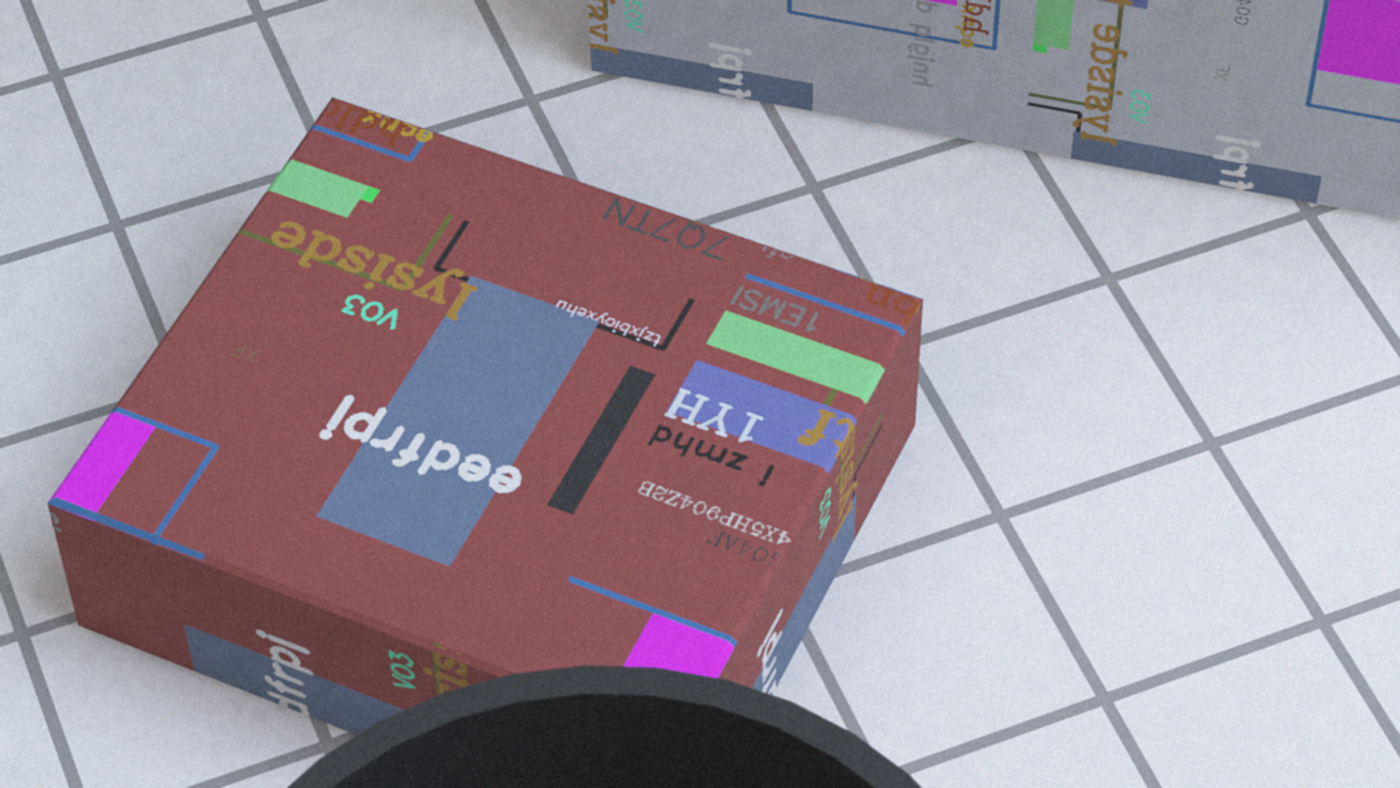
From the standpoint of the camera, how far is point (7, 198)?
1.650ft

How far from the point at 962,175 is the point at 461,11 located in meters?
0.078

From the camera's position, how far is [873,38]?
0.496m

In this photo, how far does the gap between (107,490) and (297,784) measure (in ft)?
0.425

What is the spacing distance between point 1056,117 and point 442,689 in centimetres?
12.8

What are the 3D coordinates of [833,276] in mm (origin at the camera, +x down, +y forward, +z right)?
(-15, 457, 17)

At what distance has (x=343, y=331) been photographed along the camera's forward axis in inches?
17.81

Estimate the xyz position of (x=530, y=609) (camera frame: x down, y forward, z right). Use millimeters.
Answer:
(25, 426, -20)

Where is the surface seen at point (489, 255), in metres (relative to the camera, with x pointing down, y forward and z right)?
(-0.018, 0.460, -0.027)

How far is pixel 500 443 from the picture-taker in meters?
0.441

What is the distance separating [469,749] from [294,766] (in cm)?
12.6

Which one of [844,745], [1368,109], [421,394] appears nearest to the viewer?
[844,745]

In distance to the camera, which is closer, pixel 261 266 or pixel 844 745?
pixel 844 745

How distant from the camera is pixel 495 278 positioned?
0.457 meters

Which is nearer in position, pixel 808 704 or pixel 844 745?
pixel 844 745

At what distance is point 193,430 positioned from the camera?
1.453ft

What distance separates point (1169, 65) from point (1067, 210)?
0.087ft

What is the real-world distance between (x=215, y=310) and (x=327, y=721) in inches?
2.10

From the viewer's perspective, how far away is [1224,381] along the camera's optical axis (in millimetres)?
481

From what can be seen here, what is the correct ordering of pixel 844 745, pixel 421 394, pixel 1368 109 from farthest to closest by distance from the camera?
pixel 1368 109 > pixel 421 394 > pixel 844 745

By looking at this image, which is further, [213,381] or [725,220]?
[725,220]

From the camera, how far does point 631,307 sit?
45.4 centimetres

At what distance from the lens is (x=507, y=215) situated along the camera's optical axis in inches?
18.26
